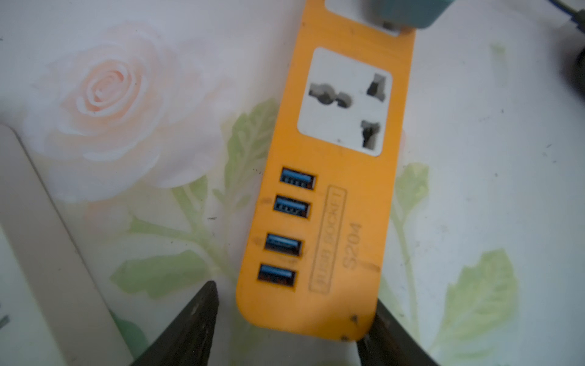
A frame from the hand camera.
Depth estimate for the white power strip at (47,253), please.
Roughly 8.7 cm
If the end effector should aim straight at the white power strip at (47,253), what in-plane move is needed?
Left: 10.1 cm, then up: 2.2 cm
Find the left/right offset of the orange power strip at (332,206) relative to the tips of the gripper.
Right: 1.7 cm
